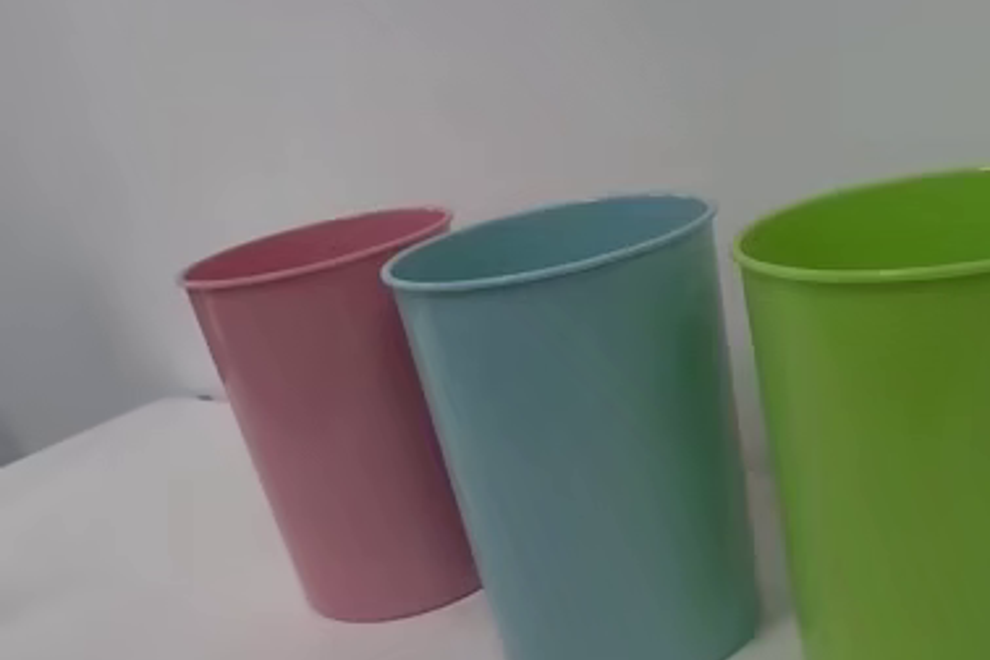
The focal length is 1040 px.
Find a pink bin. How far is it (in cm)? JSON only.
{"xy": [320, 375], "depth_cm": 57.0}
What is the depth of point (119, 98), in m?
0.982
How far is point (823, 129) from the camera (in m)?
0.590
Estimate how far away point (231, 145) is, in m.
0.914
